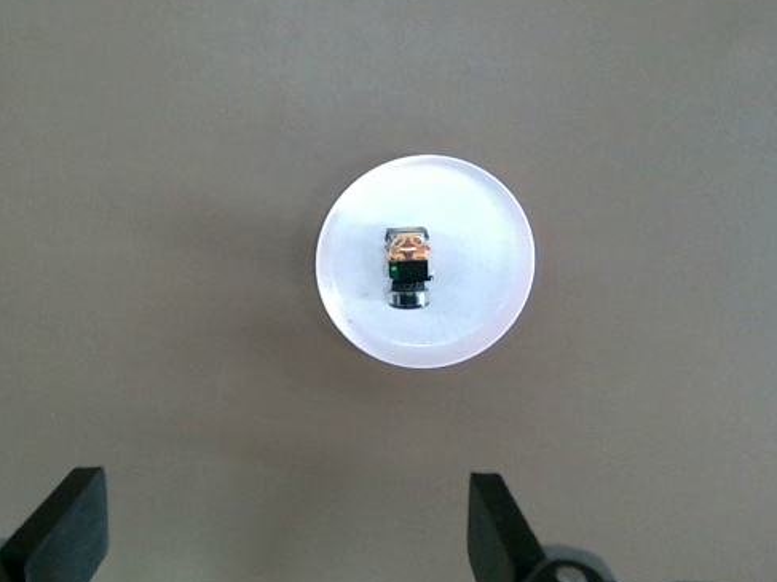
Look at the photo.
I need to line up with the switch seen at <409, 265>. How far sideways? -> Right: 76 mm.
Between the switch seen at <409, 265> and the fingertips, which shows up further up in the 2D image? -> The switch seen at <409, 265>.
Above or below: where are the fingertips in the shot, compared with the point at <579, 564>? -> Above.
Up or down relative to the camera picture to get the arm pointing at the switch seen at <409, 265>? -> Up.
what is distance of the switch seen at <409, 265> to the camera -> Approximately 510 mm.
